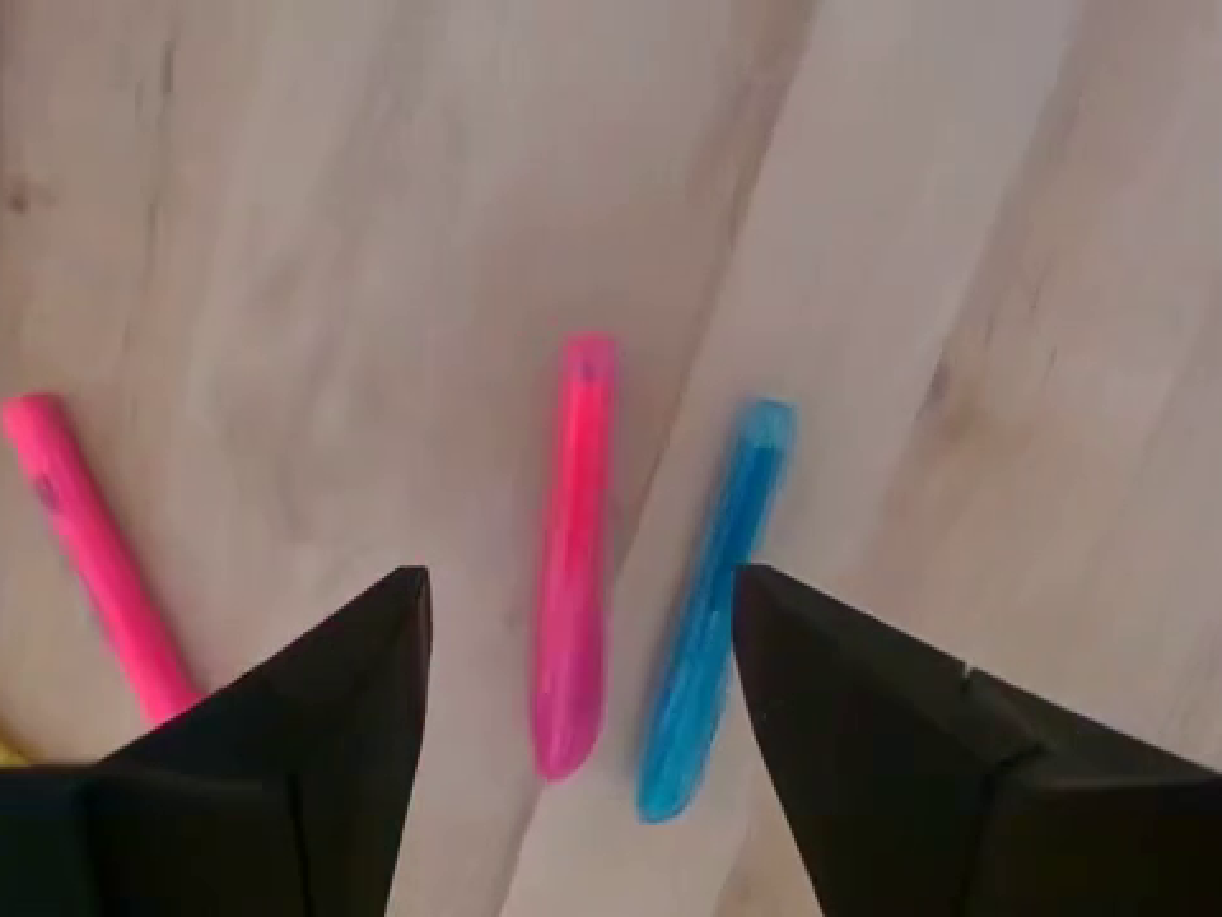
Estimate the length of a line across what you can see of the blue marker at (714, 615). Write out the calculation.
Real span ≈ 8.9 cm
Opposite edges: (655, 821), (776, 403)
Span in the image = √((776 - 655)² + (821 - 403)²) = 435 px
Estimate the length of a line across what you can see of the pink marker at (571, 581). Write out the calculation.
Real span ≈ 8.8 cm
Opposite edges: (565, 776), (580, 338)
Span in the image = √((580 - 565)² + (776 - 338)²) = 438 px
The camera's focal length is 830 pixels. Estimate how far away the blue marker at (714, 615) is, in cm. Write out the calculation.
Depth = focal length × real span / span in the image = 830 × 8.9 / 435 = 17.0 cm
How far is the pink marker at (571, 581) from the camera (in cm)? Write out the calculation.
Depth = focal length × real span / span in the image = 830 × 8.8 / 438 = 16.7 cm
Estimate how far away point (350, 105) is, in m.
0.147
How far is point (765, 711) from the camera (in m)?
0.096
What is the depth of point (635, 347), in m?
0.157
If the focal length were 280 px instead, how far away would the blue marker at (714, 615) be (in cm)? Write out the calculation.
Depth = focal length × real span / span in the image = 280 × 8.9 / 435 = 5.7 cm
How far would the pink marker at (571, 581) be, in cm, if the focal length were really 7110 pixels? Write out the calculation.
Depth = focal length × real span / span in the image = 7110 × 8.8 / 438 = 142.8 cm
